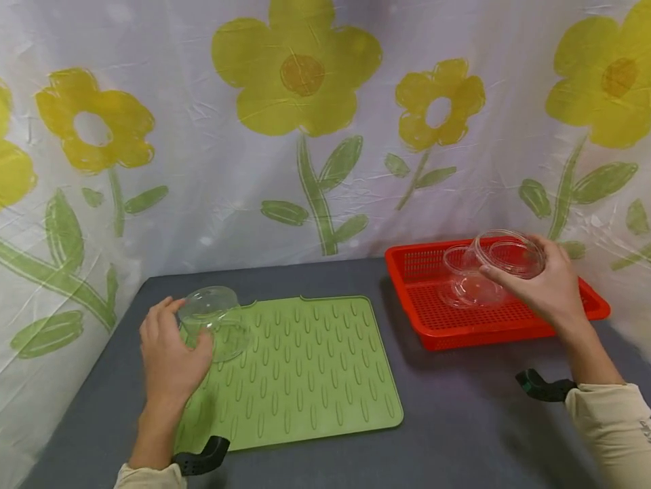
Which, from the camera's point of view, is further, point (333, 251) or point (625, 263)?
point (333, 251)

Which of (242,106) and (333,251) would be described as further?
(333,251)

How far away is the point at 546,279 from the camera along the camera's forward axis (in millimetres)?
396

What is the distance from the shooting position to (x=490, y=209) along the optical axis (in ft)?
2.624

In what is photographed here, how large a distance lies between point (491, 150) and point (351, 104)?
340 mm

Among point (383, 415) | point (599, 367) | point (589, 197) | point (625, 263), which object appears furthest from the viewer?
point (589, 197)

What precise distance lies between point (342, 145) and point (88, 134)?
44.2 centimetres

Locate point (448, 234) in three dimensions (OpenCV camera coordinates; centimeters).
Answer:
(32.1, -2.8, 83.7)

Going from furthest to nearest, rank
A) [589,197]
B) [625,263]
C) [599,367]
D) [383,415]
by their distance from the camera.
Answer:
[589,197] → [625,263] → [383,415] → [599,367]

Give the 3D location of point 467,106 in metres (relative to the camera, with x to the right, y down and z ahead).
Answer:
(0.278, -0.299, 0.626)

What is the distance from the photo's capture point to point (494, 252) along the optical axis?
66.5 cm

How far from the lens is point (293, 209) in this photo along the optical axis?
29.44 inches

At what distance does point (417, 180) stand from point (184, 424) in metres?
0.667

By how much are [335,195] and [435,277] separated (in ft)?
1.019

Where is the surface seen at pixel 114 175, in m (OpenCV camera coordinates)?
(-0.393, -0.143, 0.635)

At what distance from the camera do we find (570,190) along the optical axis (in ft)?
2.221

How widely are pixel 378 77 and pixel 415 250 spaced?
0.387 m

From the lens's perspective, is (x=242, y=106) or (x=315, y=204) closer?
(x=242, y=106)

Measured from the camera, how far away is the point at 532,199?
2.576 ft

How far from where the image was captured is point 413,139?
65.1 cm

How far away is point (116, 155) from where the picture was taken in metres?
0.614

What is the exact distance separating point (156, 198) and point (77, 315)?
10.67 inches

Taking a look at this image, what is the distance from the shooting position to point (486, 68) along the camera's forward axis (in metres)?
0.592
